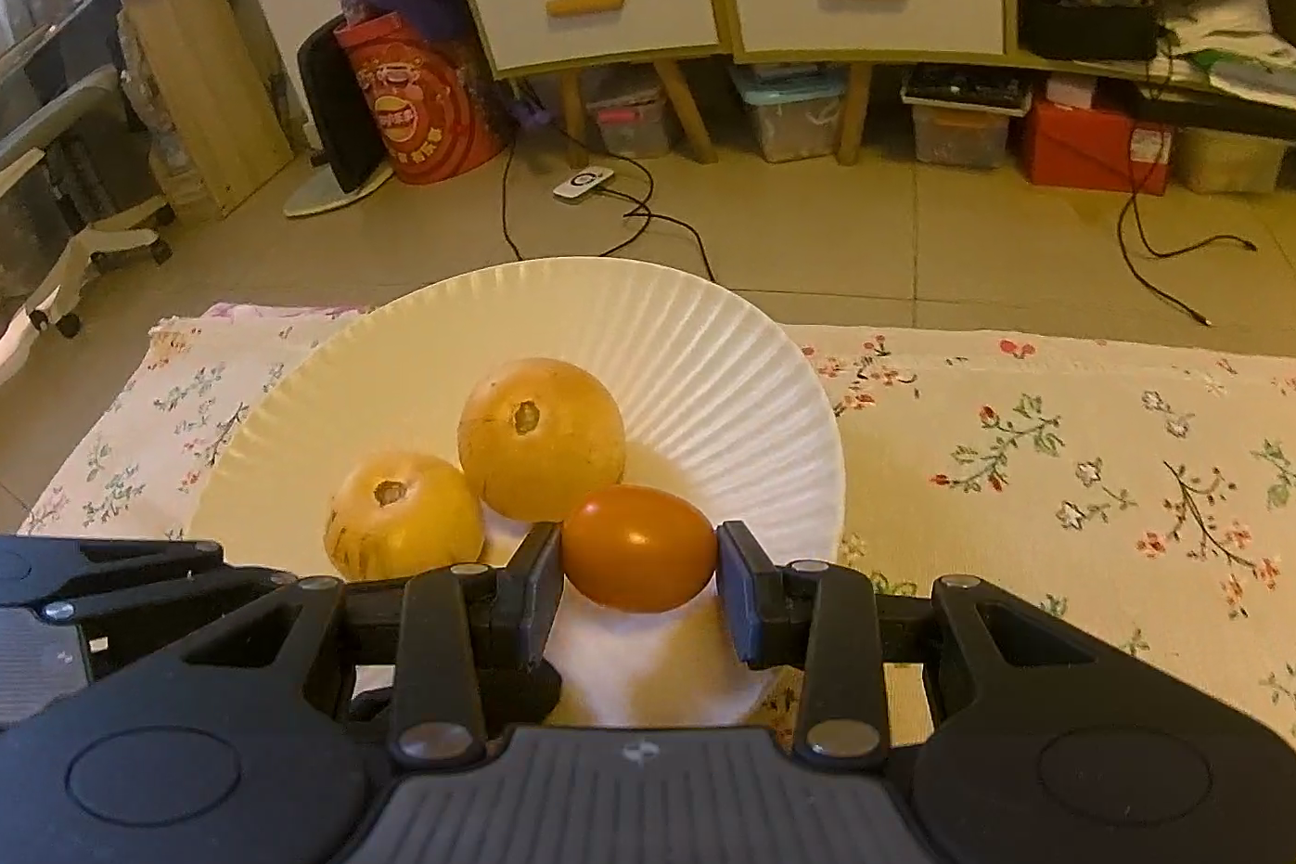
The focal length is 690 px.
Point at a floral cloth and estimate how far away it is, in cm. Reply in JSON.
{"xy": [1192, 508], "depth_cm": 16.3}
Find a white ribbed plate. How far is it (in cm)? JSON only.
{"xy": [728, 423], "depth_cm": 20.2}
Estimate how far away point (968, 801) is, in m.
0.043
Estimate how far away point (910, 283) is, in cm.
76.0
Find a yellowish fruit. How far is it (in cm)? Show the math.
Location: (538, 428)
Endpoints: (472, 483), (607, 392)
Size in the image = √((607 − 472)² + (483 − 392)²) = 163 px
Real size ≈ 4.8 cm
Depth = focal length × real size ÷ size in the image = 690 × 4.8 ÷ 163 = 20.3 cm
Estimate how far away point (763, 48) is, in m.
0.857
